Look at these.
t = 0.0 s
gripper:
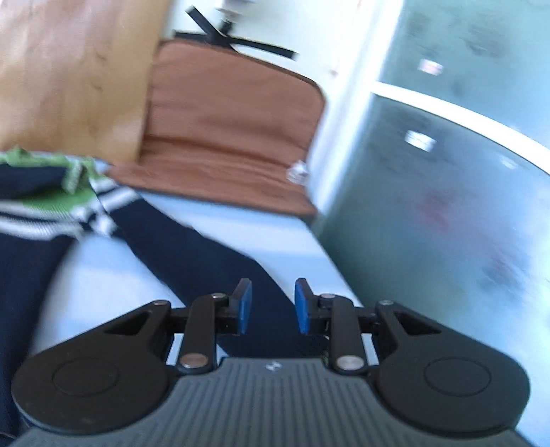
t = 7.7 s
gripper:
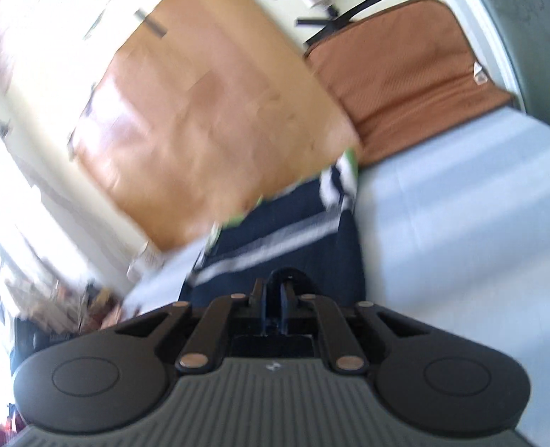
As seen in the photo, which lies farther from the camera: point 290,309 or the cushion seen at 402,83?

cushion seen at 402,83

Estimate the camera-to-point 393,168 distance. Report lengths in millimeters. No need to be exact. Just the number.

398

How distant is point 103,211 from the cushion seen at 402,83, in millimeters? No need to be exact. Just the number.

948

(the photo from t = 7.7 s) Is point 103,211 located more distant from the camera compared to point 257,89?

yes

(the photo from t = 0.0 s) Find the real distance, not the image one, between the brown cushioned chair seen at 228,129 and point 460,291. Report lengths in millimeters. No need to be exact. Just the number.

465

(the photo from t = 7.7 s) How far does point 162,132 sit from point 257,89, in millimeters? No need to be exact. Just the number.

254

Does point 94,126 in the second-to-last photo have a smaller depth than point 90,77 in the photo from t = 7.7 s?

yes

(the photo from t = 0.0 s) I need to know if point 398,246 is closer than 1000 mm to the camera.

yes

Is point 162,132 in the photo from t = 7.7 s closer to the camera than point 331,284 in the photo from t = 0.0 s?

no

